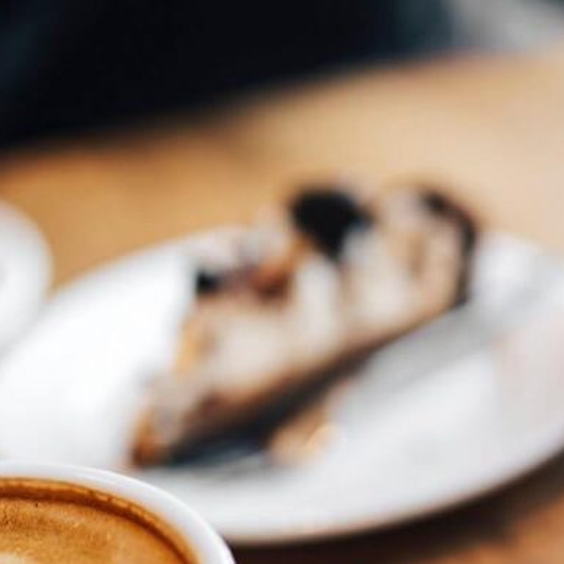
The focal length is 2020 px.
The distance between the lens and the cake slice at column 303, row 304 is 48.0cm.
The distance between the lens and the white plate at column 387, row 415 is 47.6cm.
